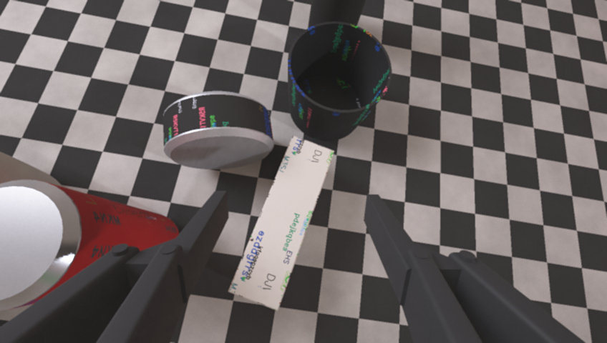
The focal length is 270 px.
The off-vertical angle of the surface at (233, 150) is 0°.
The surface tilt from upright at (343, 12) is 0°.
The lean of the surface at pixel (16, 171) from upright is 3°.
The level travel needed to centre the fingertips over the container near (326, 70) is 5.1 inches.
